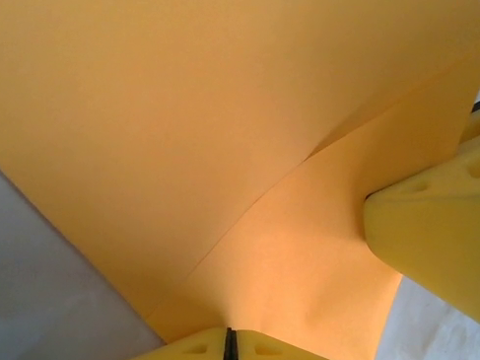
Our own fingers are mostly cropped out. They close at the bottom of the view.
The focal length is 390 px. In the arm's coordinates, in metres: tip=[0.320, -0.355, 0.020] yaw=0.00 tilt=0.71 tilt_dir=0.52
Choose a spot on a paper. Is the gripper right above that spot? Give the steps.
Paper: pixel (217, 114)
Where the gripper would land: (225, 343)
Gap right in the picture ≈ -0.004 m
Gap up in the picture ≈ 0.055 m
Picture right, in the arm's axes = (cos(yaw), sin(yaw)) = (cos(0.00), sin(0.00)) = (1.000, 0.000)
Picture up, in the arm's axes = (-sin(yaw), cos(yaw)) = (0.000, 1.000)
Move = gap right * picture right + gap up * picture up = -0.004 * (1.000, 0.000) + 0.055 * (0.000, 1.000) = (-0.004, 0.055) m
Goal = tip + move = (0.320, -0.355) + (-0.004, 0.055) = (0.316, -0.300) m
Length of the move = sqrt((-0.004)^2 + 0.055^2) = 0.055 m
Lined up (within 0.02 m)? 0.055 >= 0.02, so no
